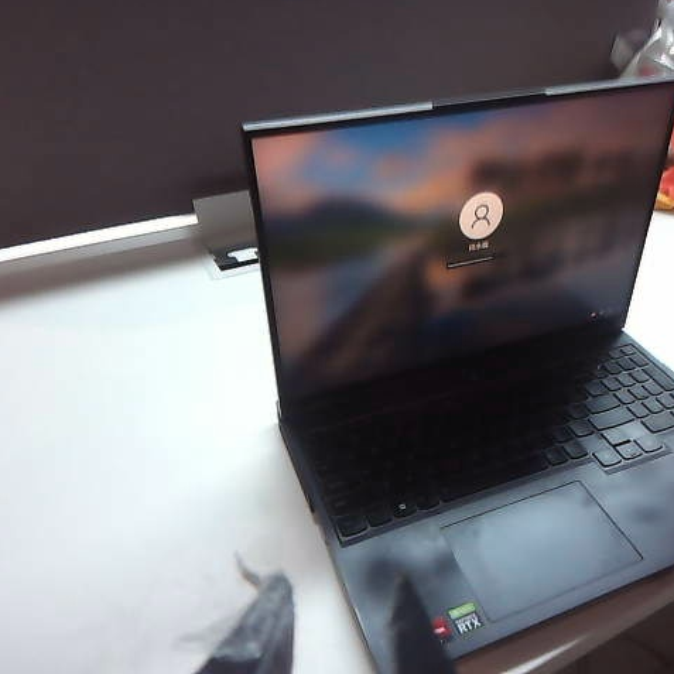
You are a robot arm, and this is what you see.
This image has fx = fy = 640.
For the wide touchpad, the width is 74 mm.
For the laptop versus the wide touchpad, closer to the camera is the wide touchpad.
